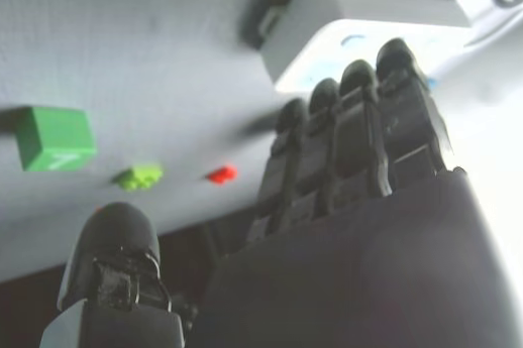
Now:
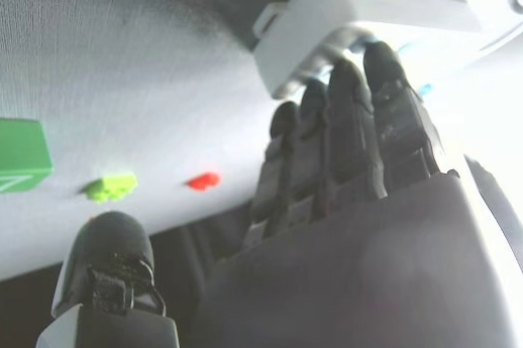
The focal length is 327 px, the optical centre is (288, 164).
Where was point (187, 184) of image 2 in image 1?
[207, 177]
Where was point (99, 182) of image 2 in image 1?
[130, 170]
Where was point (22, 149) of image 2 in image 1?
[71, 132]
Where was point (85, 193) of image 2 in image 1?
[117, 181]
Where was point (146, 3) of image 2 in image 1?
[171, 10]
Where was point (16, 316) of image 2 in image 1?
[52, 303]
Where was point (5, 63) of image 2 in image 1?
[62, 60]
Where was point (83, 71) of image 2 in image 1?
[120, 67]
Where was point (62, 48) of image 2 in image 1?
[105, 48]
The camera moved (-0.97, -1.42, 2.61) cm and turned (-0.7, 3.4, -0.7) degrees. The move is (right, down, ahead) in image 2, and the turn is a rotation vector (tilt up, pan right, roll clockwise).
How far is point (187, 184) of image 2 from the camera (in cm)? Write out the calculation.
In image 1: (207, 177)
Lens distortion: small
With the camera's turn undone = (207, 177) rotated by (0.7, -3.4, 0.7) degrees = (186, 172)
Disparity in y = 172 - 184 = -12 px
Pixels from centre = 172 - 164 = 8 px
Depth = (focal length · move down - pixels from centre · move ahead) / disparity = (327 · (-1.42) - 8 · 2.61) / (-12) = (-464.34 - 20.88) / (-12) = -485.22 / (-12) = 40.4 cm
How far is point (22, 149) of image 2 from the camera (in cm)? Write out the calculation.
In image 1: (71, 132)
Lens distortion: small
With the camera's turn undone = (71, 132) rotated by (0.7, -3.4, 0.7) degrees = (42, 124)
Disparity in y = 124 - 149 = -25 px
Pixels from centre = 124 - 164 = -40 px
Depth = (focal length · move down - pixels from centre · move ahead) / disparity = (327 · (-1.42) - (-40) · 2.61) / (-25) = (-464.34 - (-104.4)) / (-25) = -359.94 / (-25) = 14.4 cm
